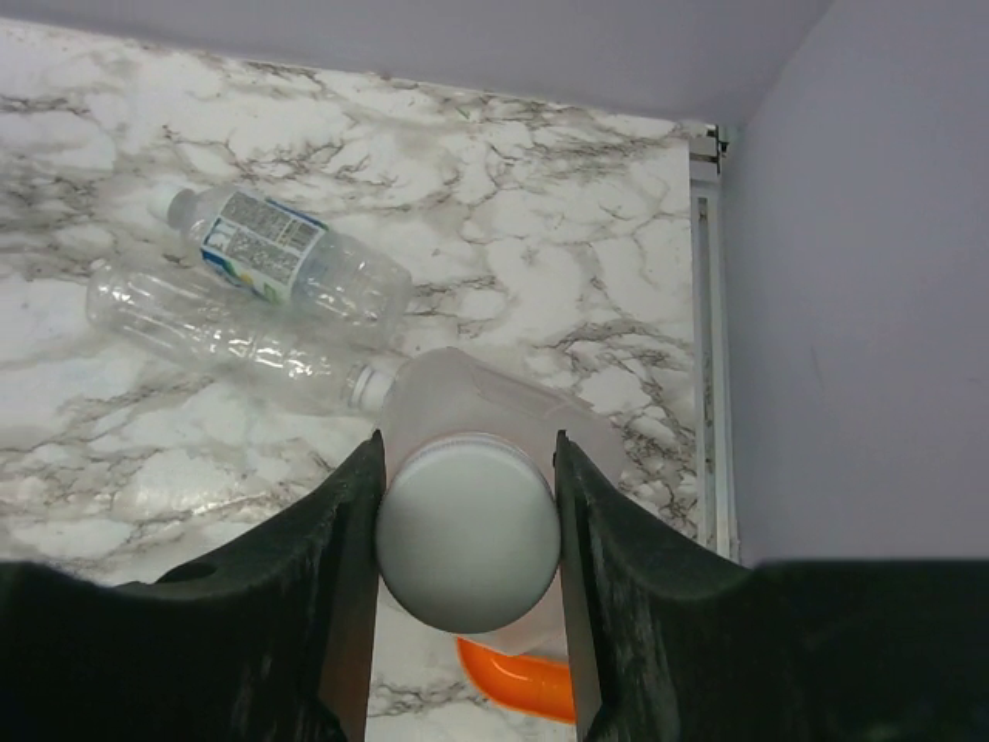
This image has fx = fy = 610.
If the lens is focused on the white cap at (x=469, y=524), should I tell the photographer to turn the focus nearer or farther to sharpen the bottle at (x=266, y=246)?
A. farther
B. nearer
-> A
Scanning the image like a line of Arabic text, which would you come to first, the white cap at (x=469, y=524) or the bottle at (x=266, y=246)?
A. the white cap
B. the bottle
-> A
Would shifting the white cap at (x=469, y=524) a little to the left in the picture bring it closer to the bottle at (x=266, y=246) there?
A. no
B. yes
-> B
